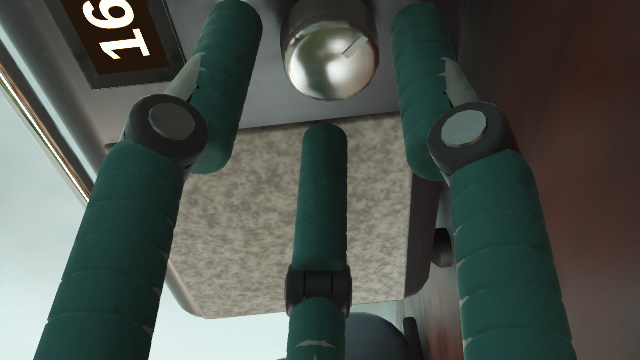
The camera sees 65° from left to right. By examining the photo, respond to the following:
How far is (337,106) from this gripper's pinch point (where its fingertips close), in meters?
0.04

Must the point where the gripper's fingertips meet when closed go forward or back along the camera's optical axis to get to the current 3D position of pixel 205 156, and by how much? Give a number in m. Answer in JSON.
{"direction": "back", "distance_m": 0.033}

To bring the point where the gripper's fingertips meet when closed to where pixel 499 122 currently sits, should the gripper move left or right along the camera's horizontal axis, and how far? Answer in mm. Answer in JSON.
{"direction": "right", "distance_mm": 28}

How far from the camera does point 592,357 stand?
0.404 ft

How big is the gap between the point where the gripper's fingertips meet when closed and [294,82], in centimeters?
1.4

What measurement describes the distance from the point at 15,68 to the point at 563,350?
8.33 inches

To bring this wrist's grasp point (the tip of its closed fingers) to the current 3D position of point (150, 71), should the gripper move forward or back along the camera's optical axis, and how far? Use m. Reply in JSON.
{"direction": "forward", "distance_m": 0.023}

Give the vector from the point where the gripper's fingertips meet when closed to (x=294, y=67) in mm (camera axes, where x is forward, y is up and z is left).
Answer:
(7, 8, 8)

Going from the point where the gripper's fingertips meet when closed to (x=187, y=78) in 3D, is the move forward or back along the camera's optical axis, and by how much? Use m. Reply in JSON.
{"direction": "back", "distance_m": 0.029}

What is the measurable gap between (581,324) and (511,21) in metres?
0.09

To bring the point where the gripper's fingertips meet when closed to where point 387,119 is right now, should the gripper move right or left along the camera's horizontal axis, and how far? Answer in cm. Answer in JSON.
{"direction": "right", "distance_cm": 2.2}

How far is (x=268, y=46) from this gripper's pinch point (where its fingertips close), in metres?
0.03

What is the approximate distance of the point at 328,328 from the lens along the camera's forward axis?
11.6 centimetres

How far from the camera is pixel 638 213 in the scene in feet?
0.32

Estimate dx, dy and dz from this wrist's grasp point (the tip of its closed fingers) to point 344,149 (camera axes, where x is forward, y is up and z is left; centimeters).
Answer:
(1.9, -1.3, -0.6)

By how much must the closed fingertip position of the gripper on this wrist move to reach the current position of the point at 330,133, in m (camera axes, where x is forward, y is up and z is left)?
(0.019, -0.008, -0.002)

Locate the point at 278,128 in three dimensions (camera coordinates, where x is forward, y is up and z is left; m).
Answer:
(0.170, 0.018, 0.014)

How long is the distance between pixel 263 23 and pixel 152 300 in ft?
0.31

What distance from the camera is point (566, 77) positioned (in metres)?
0.12

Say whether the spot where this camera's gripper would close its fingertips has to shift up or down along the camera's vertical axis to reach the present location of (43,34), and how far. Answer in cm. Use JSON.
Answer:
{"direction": "up", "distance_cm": 1.9}
